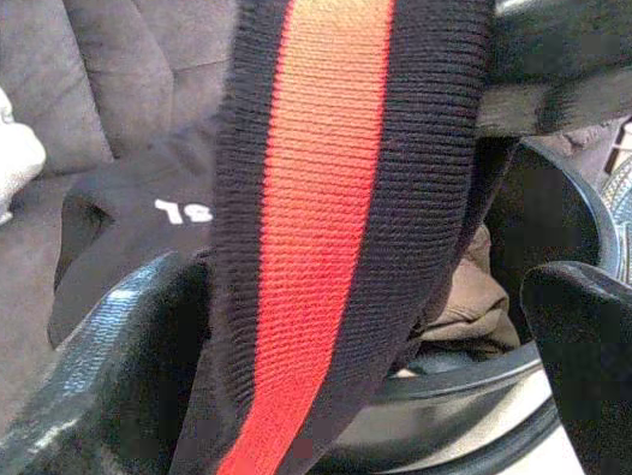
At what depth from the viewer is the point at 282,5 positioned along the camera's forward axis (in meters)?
0.076

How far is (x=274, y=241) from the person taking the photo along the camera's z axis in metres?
0.073

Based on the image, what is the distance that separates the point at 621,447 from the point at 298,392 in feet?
0.167

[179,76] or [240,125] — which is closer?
[240,125]

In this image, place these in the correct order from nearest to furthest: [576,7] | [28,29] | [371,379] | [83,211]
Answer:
[576,7], [371,379], [83,211], [28,29]

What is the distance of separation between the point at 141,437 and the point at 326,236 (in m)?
0.038

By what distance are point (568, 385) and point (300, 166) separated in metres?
0.060

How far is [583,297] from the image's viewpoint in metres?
0.082

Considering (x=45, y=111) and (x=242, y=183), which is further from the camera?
(x=45, y=111)

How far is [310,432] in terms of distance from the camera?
95mm

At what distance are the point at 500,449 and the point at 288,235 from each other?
0.250 meters

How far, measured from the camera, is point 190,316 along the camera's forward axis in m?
0.081

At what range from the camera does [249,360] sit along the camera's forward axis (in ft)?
0.257

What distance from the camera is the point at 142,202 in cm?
34.6

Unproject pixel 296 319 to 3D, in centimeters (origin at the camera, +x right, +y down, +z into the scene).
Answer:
(-0.3, 1.3, 7.7)

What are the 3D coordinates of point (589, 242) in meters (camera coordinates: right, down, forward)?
(0.182, 0.003, 0.316)

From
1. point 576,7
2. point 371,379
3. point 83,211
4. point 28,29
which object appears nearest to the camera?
point 576,7

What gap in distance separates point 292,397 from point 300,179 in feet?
0.129

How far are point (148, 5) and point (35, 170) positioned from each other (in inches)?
15.25

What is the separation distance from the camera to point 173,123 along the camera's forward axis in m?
0.948

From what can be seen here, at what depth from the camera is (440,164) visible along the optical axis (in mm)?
73

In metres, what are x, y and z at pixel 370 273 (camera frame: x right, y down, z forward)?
(0.009, 0.006, 0.078)

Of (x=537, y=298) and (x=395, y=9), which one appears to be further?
(x=537, y=298)
